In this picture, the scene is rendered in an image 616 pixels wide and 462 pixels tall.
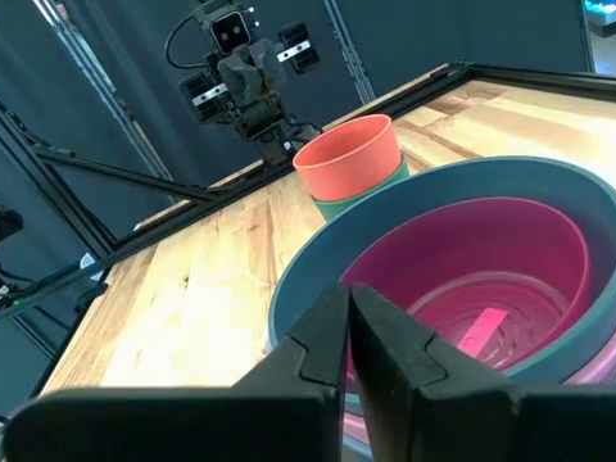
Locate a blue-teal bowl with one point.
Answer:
[480, 193]

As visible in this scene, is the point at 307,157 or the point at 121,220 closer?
the point at 307,157

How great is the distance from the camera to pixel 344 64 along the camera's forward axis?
1.385m

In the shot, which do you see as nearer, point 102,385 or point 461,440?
point 461,440

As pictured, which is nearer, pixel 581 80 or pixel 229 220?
pixel 581 80

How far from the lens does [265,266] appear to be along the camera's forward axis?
0.499 meters

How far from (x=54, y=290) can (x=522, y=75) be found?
86.7cm

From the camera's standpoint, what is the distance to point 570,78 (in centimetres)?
51.5

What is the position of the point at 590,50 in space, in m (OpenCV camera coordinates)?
(1.026, -0.654, 1.495)

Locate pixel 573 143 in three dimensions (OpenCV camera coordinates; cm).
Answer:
(26.6, -8.8, 41.4)

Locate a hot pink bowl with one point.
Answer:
[480, 277]

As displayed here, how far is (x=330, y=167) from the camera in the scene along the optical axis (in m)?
0.284

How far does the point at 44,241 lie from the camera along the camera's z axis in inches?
53.80

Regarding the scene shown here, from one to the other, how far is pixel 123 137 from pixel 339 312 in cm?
145.6

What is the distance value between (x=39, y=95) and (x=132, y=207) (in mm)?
589

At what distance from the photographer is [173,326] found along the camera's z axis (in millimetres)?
477

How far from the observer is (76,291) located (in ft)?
2.662

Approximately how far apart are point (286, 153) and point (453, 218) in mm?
554

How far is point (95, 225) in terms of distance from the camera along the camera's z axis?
2.484ft
